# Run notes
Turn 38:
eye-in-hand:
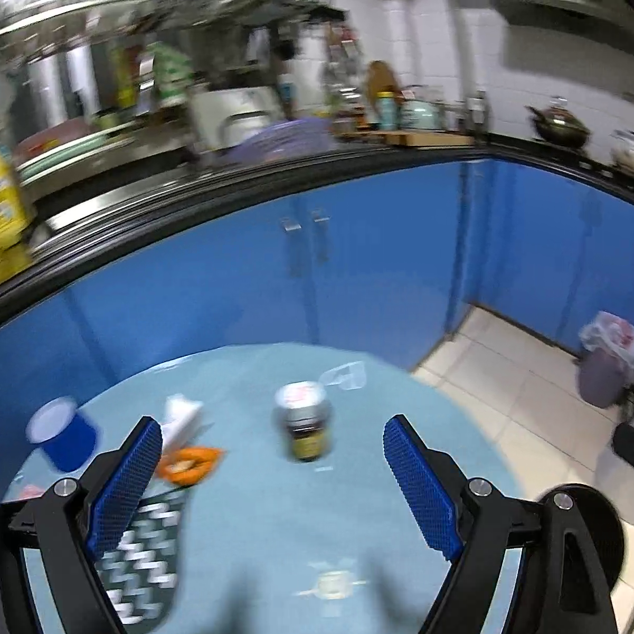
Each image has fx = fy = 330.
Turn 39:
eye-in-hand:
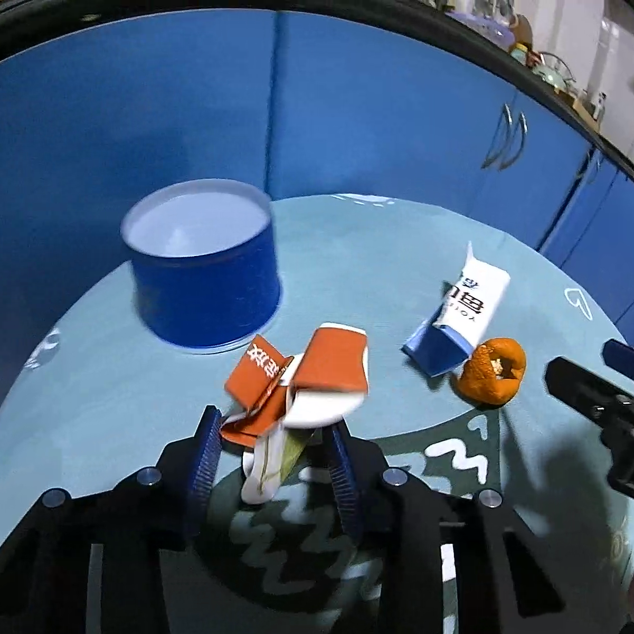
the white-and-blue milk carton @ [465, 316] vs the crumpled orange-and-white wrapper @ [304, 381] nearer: The crumpled orange-and-white wrapper.
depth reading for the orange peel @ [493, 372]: 13.1cm.
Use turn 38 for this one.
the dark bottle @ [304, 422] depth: 25.9cm.
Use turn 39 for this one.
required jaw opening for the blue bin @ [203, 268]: 6.6cm.
